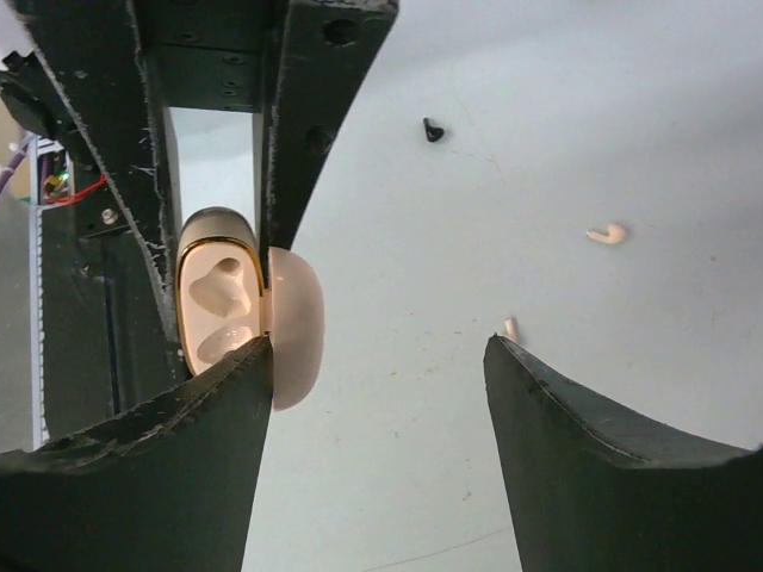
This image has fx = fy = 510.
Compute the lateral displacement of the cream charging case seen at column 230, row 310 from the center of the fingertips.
4.0 cm to the left.
